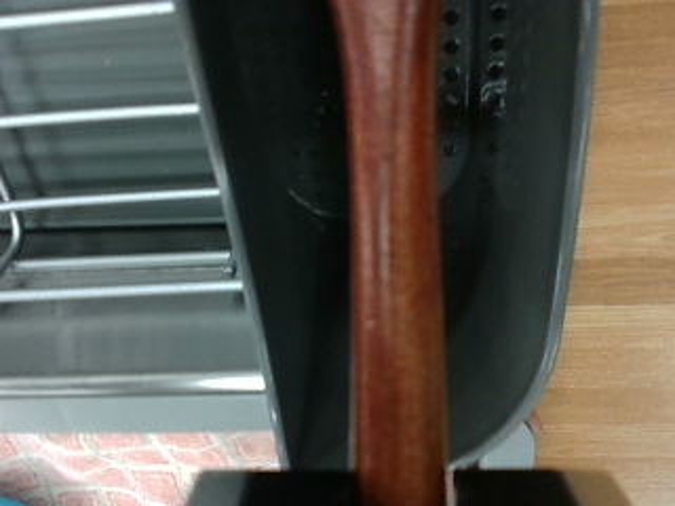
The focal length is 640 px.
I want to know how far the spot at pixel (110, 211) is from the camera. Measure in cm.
24.6cm
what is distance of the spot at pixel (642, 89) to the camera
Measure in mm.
244mm
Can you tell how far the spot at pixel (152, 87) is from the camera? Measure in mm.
221mm
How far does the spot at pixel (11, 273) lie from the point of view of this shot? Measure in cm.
23.1cm
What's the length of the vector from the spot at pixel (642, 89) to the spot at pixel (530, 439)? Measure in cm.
14.3cm
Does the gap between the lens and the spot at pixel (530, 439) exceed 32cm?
no
